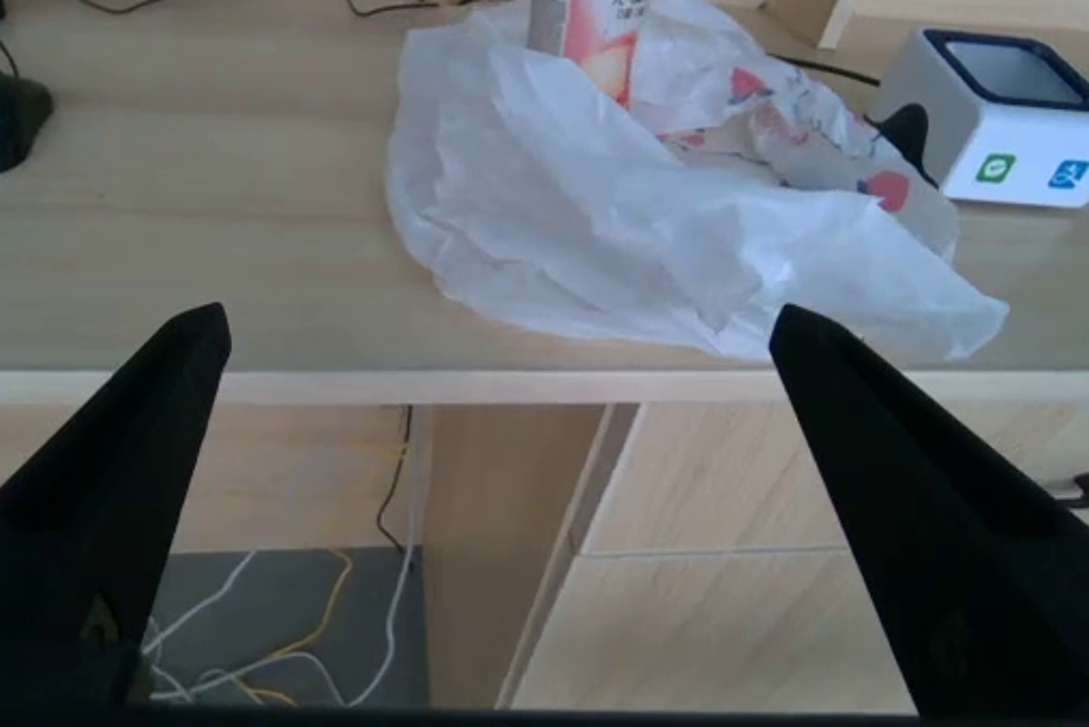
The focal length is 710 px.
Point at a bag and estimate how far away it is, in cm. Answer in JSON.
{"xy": [605, 221], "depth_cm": 23.6}
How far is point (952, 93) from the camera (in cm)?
41.6
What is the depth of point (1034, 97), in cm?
42.1
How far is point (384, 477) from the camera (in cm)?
102.4
